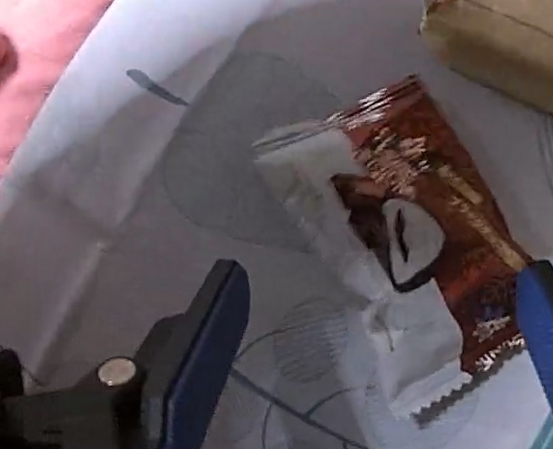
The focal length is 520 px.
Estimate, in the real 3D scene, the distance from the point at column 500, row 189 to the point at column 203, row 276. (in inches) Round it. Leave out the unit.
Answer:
4
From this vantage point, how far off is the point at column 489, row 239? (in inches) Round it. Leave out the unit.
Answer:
5
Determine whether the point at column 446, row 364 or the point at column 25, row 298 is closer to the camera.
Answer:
point at column 446, row 364
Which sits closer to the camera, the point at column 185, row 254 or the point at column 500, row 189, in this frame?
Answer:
point at column 500, row 189
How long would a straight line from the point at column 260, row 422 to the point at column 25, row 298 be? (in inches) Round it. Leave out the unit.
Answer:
4
